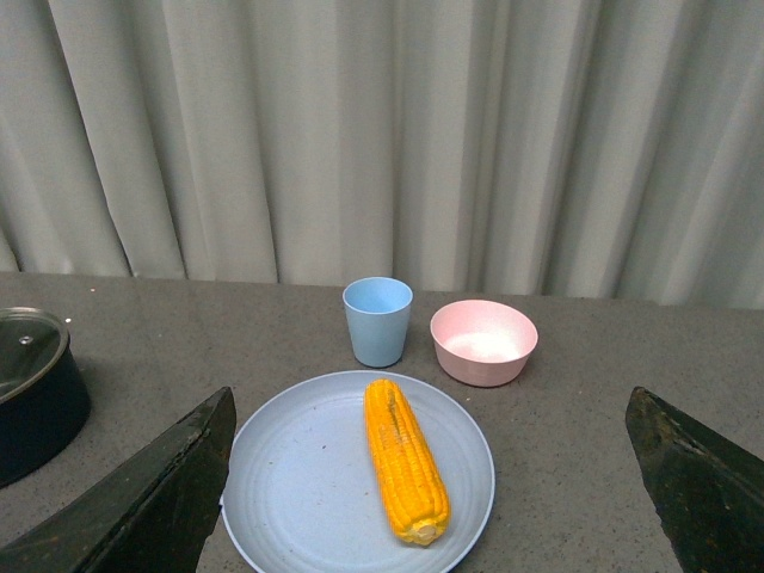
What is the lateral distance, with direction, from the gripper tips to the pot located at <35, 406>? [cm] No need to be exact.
left 31
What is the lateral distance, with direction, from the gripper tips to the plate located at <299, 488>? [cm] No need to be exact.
left 8
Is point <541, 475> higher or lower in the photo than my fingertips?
lower
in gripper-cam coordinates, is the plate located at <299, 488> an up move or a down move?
down
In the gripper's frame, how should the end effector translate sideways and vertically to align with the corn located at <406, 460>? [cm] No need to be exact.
right 1, down 23
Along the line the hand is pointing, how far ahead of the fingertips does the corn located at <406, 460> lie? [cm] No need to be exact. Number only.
18
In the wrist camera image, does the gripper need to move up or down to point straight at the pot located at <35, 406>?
down
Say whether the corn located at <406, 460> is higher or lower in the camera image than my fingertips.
lower
